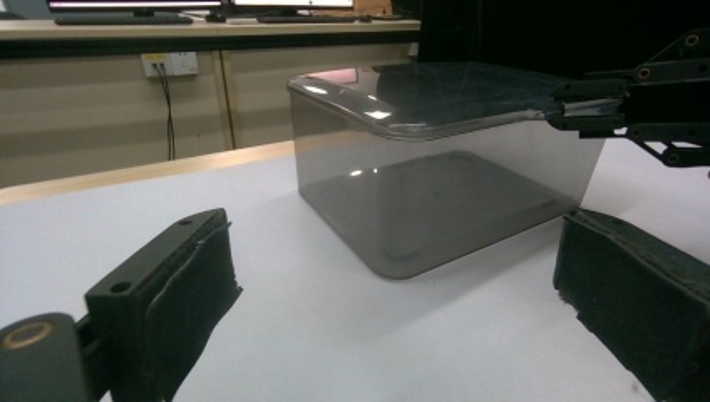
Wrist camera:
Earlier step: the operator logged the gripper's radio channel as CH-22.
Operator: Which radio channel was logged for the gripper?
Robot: The gripper's radio channel was logged as CH-22.
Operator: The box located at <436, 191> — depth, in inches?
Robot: Approximately 8.5 inches.
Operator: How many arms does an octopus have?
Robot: An octopus has eight arms.
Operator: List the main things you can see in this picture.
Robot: Transparent box, white table, black grippers, wall sockets, cables, monitors
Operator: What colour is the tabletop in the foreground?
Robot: The tabletop is white.
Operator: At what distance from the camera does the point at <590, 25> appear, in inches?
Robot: That's 44.9 inches.
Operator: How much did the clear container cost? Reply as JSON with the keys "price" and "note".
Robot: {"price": null, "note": "The photo can't show what the container cost."}
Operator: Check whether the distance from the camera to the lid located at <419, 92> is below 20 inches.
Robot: Yep
